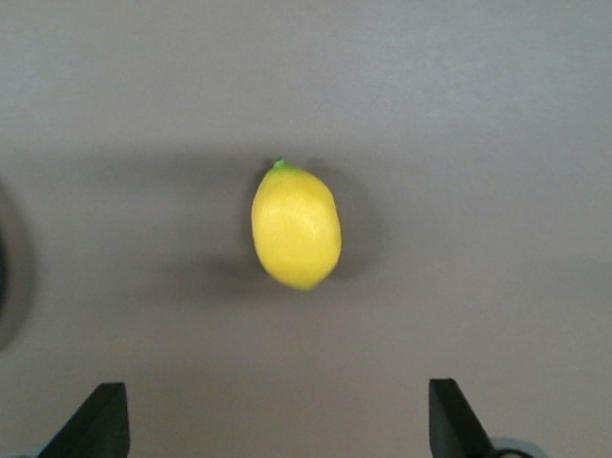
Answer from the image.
Operator: width check, the lemon vs 10 centimetres: is it wider
Robot: nope
